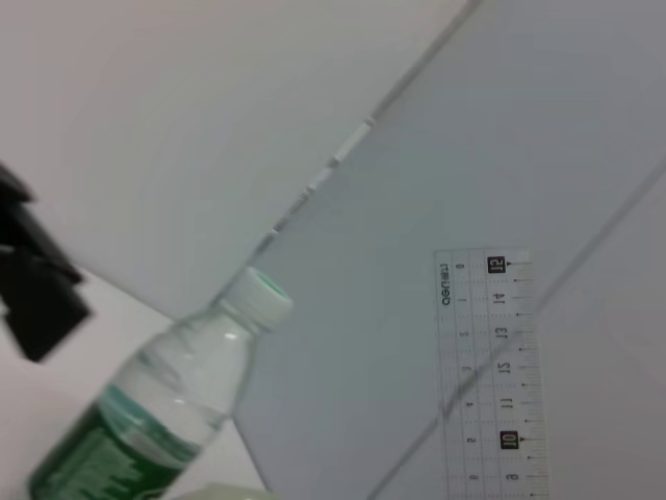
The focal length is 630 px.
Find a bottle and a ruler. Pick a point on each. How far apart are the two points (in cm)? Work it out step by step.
Bottle: at (172, 396), depth ≈ 29.4 cm
Ruler: at (491, 427), depth ≈ 46.6 cm
Difference across the image ≈ 19.9 cm
Depth difference = 46.6 − 29.4 = 17.2 cm
Total distance = √(difference across the image² + depth difference²) = √(19.9² + 17.2²) = 26.3 cm
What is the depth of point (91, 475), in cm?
29.1
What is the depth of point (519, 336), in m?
0.491
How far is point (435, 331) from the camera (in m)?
0.550
